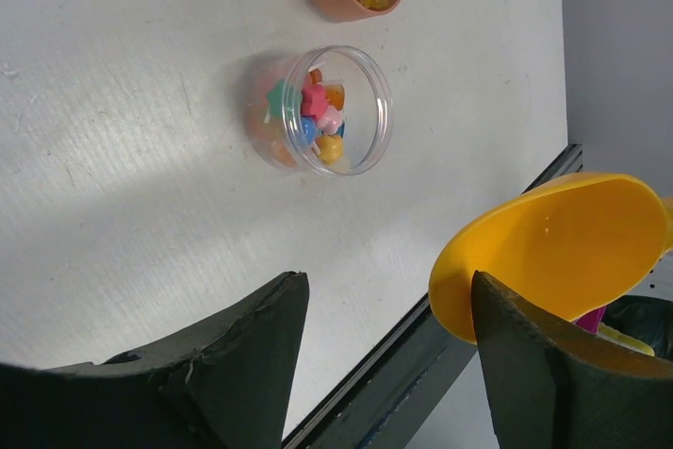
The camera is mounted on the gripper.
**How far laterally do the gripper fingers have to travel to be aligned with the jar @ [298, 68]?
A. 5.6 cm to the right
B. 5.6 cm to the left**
B. 5.6 cm to the left

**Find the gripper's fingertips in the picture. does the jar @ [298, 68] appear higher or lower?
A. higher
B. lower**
A. higher

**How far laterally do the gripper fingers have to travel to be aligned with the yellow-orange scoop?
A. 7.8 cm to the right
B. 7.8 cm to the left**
A. 7.8 cm to the right

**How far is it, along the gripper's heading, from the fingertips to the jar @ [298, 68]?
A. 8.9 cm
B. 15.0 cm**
B. 15.0 cm

